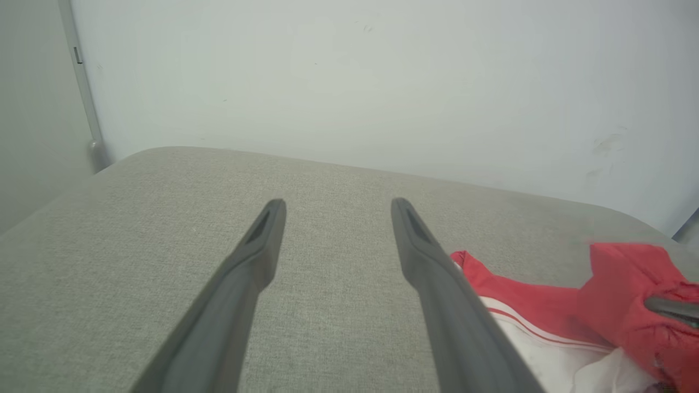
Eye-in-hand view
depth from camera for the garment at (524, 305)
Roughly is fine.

Roughly 27 cm.

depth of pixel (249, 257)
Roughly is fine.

I'd say 7 cm.

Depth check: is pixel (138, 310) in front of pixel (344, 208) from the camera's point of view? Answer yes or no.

Yes

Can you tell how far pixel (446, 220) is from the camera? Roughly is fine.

It's 39 cm away.

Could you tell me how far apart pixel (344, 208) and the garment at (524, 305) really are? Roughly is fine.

Straight line: 23 cm.

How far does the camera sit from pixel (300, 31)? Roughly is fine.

I'd say 60 cm.

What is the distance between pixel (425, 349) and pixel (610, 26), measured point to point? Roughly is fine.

That's roughly 85 cm.

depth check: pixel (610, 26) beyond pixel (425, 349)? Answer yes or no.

Yes

